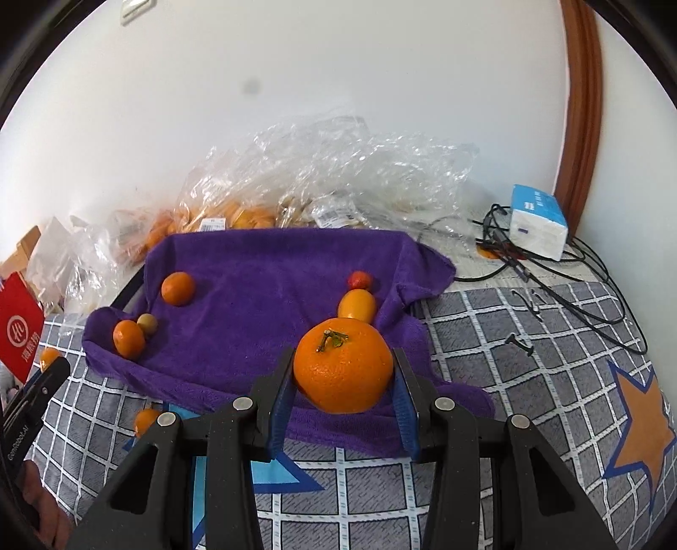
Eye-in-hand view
Q1. What's the camera depth reading for the point at [256, 361]?
A1. 200 mm

Q2. Next, the distance between the point at [427, 495] and the point at [256, 361].
A2. 164 mm

Q3. Checking: how far is the point at [333, 84] from the point at [176, 226]?
A3. 329 mm

Q4. From where this photo was taken, how far away is the point at [517, 271]?
A4. 267 mm

